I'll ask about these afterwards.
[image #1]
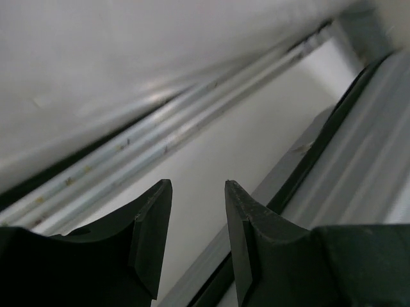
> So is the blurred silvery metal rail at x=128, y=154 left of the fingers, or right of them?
Easy: left.
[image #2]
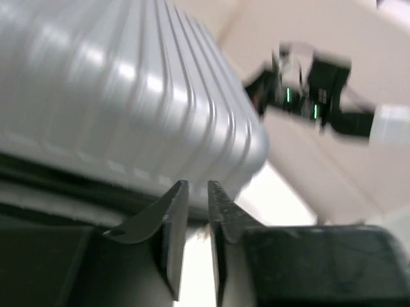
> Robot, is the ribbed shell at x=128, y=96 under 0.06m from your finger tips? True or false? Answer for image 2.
False.
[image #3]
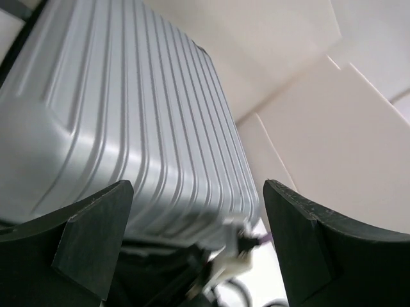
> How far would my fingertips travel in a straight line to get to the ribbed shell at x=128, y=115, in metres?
Approximately 0.143m.
